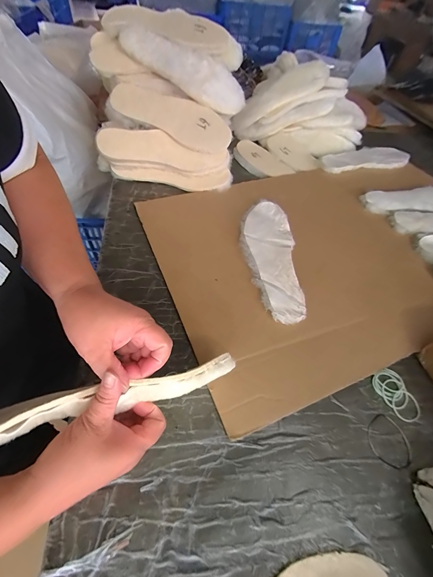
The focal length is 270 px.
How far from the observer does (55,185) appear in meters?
0.329

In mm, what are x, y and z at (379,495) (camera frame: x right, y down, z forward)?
(197, 250, 323)

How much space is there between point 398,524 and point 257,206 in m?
0.543

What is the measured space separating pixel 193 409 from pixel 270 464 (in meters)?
0.117

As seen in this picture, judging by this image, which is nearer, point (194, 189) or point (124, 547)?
point (124, 547)

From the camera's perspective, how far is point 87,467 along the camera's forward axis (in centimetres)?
22.0

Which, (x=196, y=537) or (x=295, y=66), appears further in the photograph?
(x=295, y=66)

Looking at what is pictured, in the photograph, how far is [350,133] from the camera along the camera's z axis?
2.602 ft

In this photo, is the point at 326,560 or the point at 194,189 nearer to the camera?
the point at 326,560

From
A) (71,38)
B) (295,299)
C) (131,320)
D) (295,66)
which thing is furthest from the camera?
(71,38)

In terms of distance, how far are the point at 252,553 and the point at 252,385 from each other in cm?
17.4

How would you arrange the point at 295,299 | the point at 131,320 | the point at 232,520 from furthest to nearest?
the point at 295,299 > the point at 232,520 > the point at 131,320

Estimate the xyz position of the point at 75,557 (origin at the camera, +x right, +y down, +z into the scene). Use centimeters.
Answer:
(-13.7, 26.1, 25.9)

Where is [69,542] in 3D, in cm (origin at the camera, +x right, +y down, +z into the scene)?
(-14.7, 25.3, 26.7)

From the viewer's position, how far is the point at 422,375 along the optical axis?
428 millimetres

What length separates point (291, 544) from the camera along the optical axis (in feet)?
0.939

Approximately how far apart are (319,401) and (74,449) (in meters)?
0.313

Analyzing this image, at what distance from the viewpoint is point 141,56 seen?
21.87 inches

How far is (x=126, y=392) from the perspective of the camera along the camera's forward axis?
276 millimetres

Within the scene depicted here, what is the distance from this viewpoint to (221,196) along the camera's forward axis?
0.637m

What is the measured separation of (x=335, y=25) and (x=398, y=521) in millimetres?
2901

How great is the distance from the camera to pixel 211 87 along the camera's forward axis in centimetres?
57.4

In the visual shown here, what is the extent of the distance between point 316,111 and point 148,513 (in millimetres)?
951
